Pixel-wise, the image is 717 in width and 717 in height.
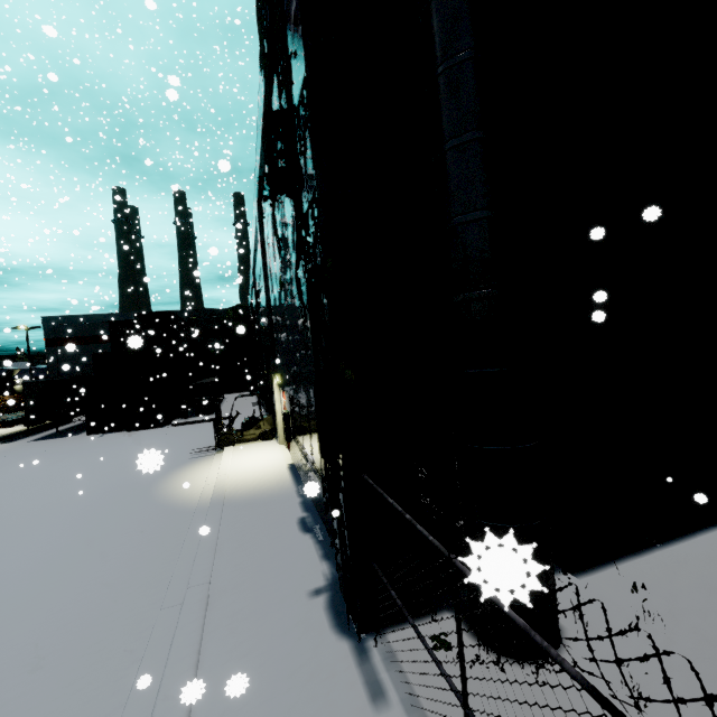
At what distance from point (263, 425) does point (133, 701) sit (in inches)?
474

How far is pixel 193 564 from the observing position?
22.0ft

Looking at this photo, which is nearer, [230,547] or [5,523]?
[230,547]

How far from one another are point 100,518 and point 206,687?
7.77 m

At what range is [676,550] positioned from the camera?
225 inches

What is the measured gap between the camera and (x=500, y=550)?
1.96 feet

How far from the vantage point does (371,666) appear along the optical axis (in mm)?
3926

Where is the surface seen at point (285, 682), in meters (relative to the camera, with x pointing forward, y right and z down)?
(3.82, -0.78, 3.46)

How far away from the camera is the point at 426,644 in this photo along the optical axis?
9.89 feet

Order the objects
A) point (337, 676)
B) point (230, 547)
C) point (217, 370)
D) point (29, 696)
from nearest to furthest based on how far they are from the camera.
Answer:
point (337, 676)
point (29, 696)
point (230, 547)
point (217, 370)

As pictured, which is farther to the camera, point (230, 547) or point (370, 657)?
point (230, 547)

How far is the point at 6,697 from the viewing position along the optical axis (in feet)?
14.0

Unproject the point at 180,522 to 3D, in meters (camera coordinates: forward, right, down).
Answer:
(8.77, -4.35, 4.02)

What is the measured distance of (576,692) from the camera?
3424 mm

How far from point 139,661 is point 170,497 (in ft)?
21.4

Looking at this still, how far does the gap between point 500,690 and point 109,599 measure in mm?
6120

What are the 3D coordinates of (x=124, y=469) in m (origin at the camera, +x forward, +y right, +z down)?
(14.24, -9.28, 4.43)

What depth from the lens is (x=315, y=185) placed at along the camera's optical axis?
4.38m

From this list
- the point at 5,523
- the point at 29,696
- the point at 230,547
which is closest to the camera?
the point at 29,696

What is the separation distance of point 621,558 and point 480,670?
3.42m

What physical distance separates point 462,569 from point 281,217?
892 cm

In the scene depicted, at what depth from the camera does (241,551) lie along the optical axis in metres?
6.61

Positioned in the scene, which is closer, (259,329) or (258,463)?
(258,463)
